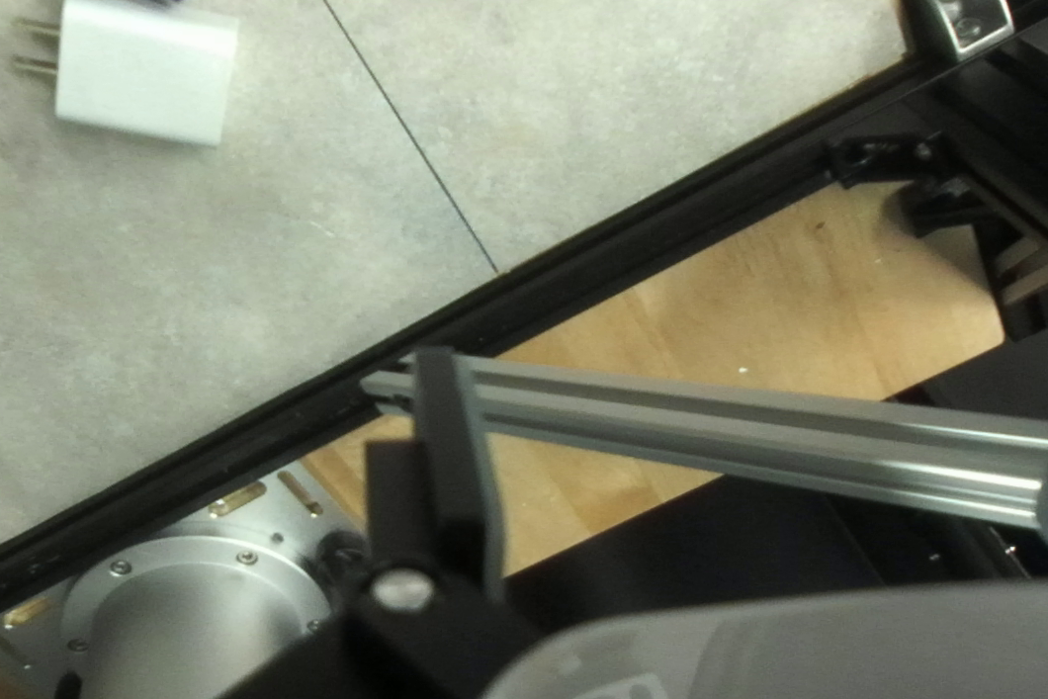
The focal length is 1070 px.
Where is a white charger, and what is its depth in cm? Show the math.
Pixel: (139, 69)
Opposite edges: (110, 127), (134, 2)
Size in pixels = √((134 − 110)² + (127 − 2)²) = 127 px
Actual size ≈ 3.9 cm
Distance = focal length × actual size ÷ size in pixels = 1070 × 3.9 ÷ 127 = 32.9 cm
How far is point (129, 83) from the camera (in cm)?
32.7
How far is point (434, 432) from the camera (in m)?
0.125
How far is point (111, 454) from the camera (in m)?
0.440
